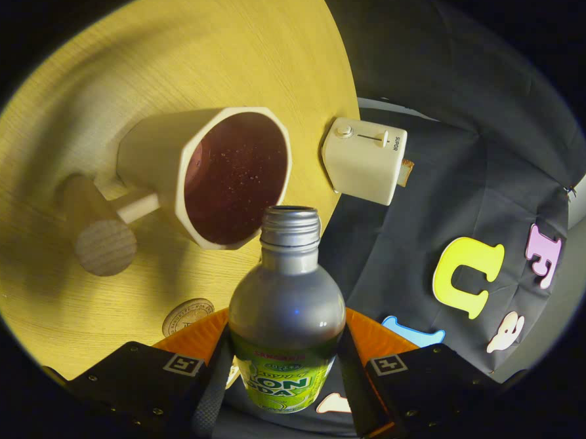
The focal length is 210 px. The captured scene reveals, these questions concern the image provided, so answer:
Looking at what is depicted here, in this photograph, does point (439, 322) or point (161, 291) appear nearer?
point (161, 291)

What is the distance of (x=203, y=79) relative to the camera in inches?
5.85

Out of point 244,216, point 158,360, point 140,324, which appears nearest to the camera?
point 158,360

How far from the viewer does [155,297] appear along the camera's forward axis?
184mm

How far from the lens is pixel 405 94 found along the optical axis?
24.52 inches

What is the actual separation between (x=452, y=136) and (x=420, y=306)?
2.773ft

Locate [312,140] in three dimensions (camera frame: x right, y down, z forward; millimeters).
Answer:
(36, -173, 383)

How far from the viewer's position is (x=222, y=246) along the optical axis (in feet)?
0.335

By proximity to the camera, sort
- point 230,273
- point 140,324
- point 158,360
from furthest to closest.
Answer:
point 230,273 → point 140,324 → point 158,360

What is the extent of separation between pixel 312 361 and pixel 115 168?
197 mm

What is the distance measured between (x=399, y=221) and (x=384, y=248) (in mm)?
125

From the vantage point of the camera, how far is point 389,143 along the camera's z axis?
345 mm

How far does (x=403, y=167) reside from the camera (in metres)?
0.412

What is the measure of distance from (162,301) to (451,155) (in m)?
1.054

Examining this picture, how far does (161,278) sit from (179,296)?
0.044 m

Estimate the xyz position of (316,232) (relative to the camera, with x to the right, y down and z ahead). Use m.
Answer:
(0.011, 0.007, 0.100)

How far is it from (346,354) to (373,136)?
39.4 centimetres

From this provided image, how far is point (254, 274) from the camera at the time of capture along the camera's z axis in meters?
0.102

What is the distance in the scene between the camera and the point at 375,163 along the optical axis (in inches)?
14.24

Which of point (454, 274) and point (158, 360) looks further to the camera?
point (454, 274)

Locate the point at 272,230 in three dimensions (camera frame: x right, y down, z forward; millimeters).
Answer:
(-9, 6, 94)

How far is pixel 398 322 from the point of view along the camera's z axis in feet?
1.946

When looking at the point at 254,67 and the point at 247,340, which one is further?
the point at 254,67
